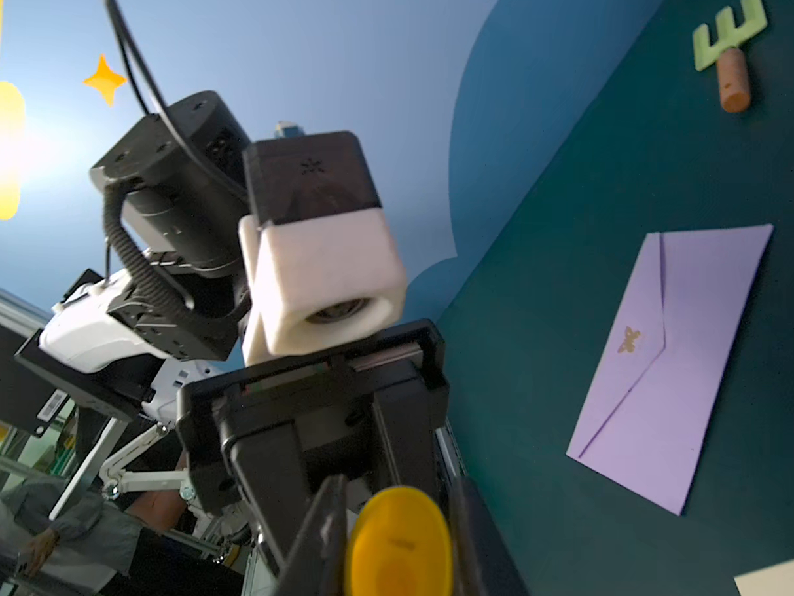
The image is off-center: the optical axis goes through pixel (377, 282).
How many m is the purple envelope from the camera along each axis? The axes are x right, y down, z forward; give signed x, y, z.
(0.206, 0.132, 0.354)
